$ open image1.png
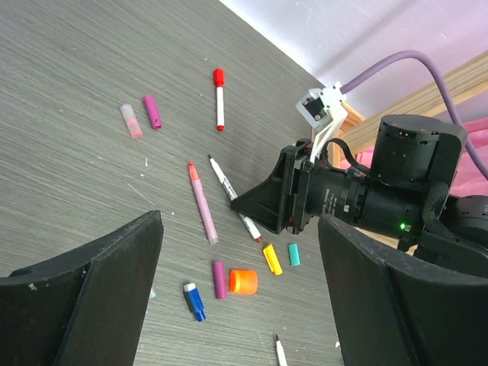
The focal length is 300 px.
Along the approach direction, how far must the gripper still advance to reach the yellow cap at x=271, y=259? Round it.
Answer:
about 4 inches
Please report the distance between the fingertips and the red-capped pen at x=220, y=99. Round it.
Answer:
about 13 inches
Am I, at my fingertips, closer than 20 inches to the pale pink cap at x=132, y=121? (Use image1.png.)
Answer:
yes
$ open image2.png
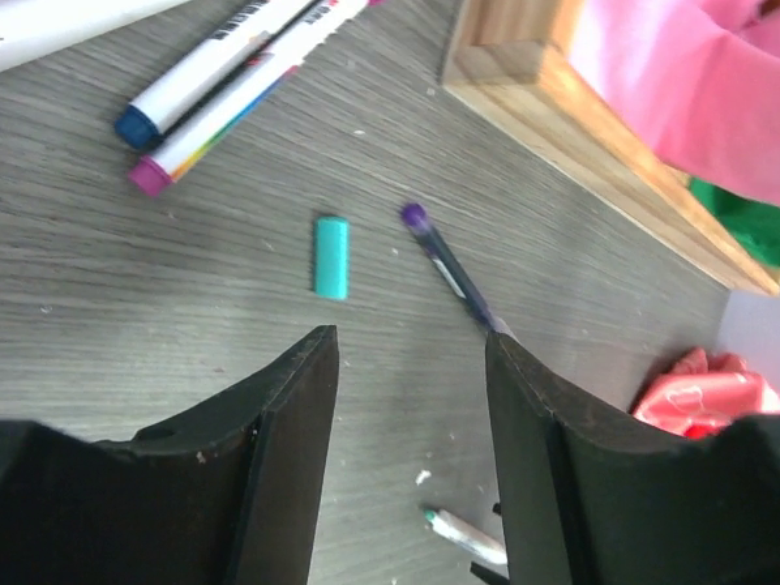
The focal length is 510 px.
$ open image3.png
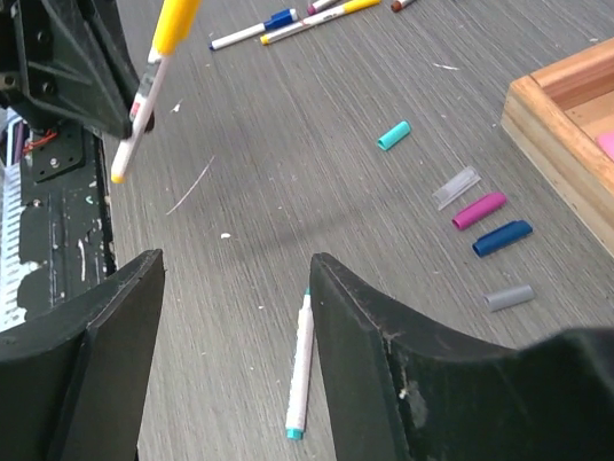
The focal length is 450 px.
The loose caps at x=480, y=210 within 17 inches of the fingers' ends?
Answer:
yes
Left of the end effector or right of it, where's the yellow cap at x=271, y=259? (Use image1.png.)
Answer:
right
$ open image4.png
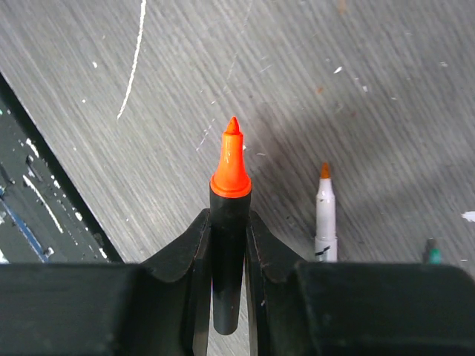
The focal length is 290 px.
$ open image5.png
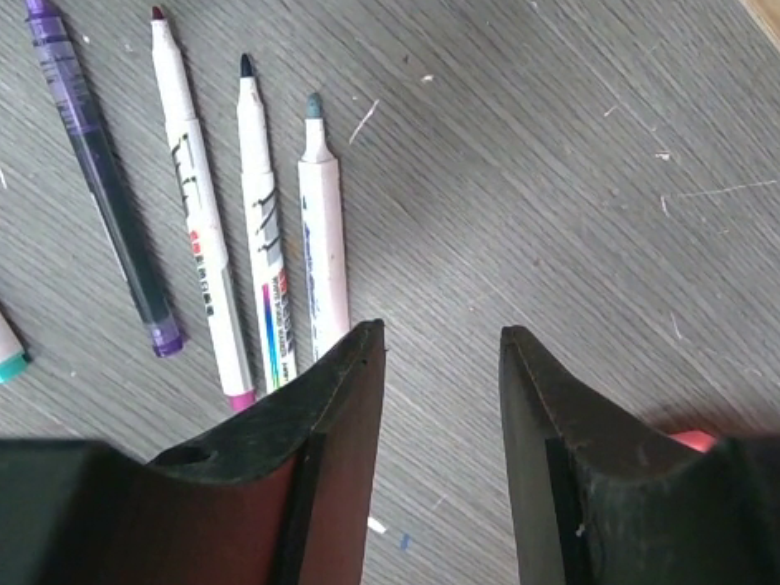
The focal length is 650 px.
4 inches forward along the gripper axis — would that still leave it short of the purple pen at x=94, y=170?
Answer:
no
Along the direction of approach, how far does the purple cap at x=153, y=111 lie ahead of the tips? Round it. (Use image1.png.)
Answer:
about 9 inches
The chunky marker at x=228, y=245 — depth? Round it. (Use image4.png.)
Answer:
about 5 inches
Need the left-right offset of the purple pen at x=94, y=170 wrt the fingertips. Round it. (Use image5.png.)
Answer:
left: 4 inches
